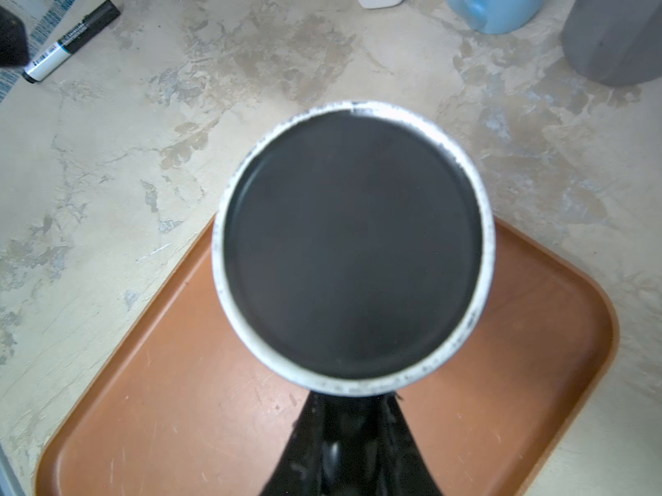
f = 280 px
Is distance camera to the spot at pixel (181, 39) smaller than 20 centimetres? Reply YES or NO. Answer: NO
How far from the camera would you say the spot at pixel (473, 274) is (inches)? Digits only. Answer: 2.7
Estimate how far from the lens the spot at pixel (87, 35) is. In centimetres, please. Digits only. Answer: 37.1
